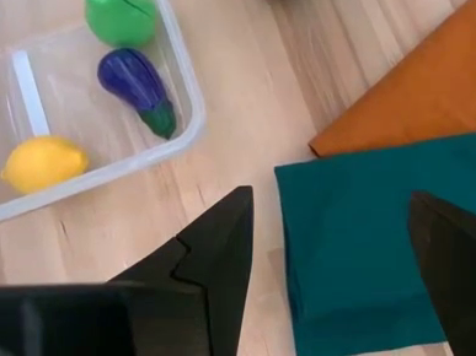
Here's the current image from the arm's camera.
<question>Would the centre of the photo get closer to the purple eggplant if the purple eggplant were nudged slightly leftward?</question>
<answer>no</answer>
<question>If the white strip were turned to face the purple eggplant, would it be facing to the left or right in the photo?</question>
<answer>right</answer>
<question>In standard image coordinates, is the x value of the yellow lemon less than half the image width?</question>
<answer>yes</answer>
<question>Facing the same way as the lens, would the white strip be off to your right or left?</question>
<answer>left</answer>
